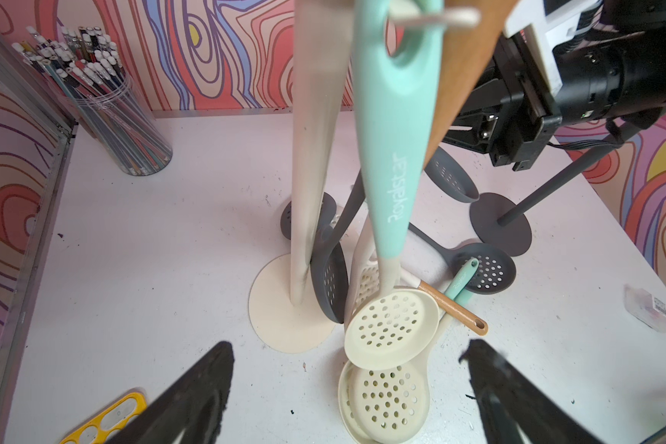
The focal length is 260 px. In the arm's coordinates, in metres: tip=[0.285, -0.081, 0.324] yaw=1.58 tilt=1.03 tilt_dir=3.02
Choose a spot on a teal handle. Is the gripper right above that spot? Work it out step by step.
Teal handle: pixel (466, 273)
Spot straight below the gripper: (302, 372)
Offset right in the image ≈ 0.258 m
Offset up in the image ≈ 0.133 m
Image right, in the arm's axes = (cos(yaw), sin(yaw)) = (cos(1.58), sin(1.58)) = (-0.009, 1.000)
Image up, in the arm's axes = (-sin(yaw), cos(yaw)) = (-1.000, -0.009)
Move = offset right × image right + offset up × image up = 0.258 × (-0.009, 1.000) + 0.133 × (-1.000, -0.009) = (-0.135, 0.257) m
Goal = tip + move = (0.285, -0.081) + (-0.135, 0.257) = (0.150, 0.176) m
Distance to move = √((-0.135)² + 0.257²) = 0.290 m
Lined up (within 0.02 m)? 0.290 ≥ 0.02, so no
